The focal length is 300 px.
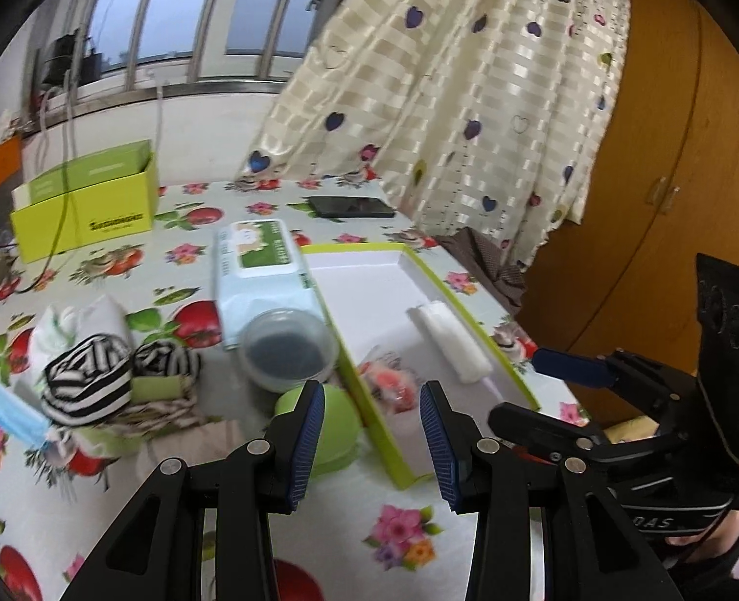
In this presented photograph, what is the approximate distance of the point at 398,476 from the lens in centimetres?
19.0

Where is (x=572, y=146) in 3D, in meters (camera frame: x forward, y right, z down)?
(0.658, 0.600, -0.464)

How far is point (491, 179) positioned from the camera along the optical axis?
76.5 centimetres

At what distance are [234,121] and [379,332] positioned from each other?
19.63 inches

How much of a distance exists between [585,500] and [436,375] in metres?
0.241

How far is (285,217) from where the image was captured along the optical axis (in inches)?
18.92

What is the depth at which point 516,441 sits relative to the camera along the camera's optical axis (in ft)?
0.380

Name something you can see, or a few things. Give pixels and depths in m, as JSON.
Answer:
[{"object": "bench", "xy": [401, 528], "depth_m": 0.169}, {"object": "round green lid", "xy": [335, 432], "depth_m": 0.160}]

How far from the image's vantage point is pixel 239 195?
0.515 m

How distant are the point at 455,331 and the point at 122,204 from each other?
0.486 meters

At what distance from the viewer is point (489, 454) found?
0.232ft

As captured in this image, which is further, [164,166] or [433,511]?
[164,166]

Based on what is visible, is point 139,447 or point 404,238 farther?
point 404,238

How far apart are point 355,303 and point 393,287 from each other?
0.216 ft

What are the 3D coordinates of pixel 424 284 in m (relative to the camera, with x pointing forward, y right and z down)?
(0.388, 0.072, -0.021)

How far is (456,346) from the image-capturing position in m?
0.290

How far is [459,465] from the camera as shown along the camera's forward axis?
0.069 metres

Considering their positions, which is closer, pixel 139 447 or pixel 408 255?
pixel 139 447
